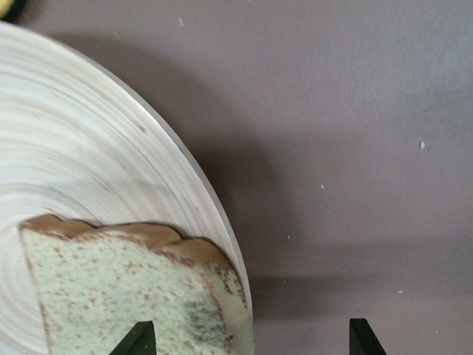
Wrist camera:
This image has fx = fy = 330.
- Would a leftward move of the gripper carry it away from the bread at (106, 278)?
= No
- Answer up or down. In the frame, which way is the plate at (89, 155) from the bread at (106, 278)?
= up
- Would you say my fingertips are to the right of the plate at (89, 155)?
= Yes
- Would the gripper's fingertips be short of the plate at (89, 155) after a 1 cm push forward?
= Yes
